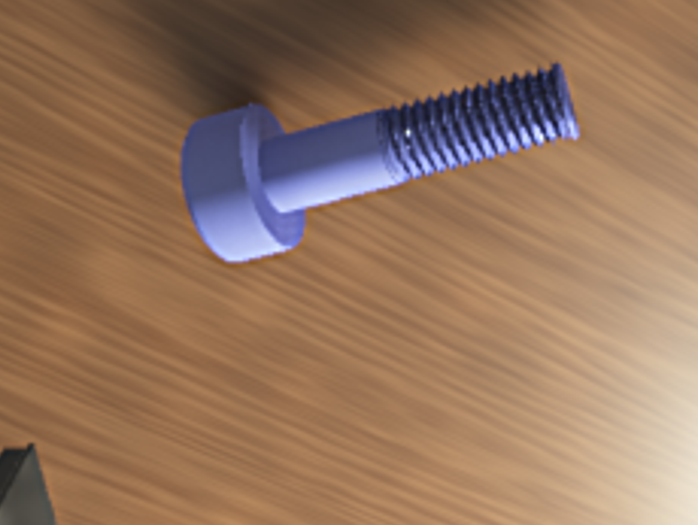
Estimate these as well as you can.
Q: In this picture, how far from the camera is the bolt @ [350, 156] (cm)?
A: approx. 24.7 cm
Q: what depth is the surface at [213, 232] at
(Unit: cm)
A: approx. 25.3 cm
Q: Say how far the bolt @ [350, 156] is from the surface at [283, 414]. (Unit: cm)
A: approx. 12.0 cm
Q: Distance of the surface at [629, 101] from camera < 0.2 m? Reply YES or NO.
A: NO
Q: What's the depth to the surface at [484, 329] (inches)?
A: approx. 12.2 in
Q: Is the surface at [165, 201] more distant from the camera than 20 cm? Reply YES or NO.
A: YES
